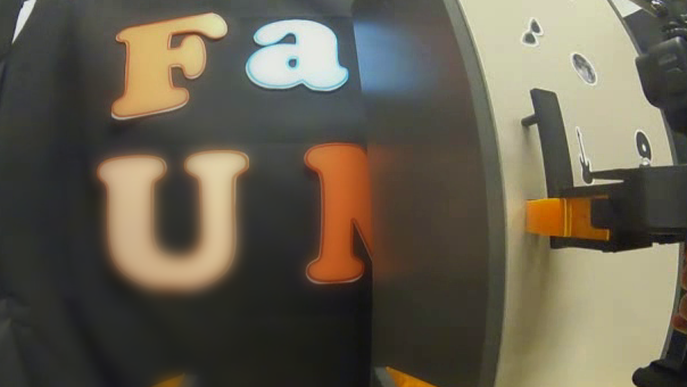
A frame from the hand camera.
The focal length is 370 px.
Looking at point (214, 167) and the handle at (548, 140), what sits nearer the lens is the handle at (548, 140).
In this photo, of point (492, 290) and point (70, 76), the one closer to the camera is point (492, 290).
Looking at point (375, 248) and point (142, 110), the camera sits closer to point (375, 248).
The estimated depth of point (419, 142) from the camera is 42 centimetres.
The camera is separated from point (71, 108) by 65 centimetres.
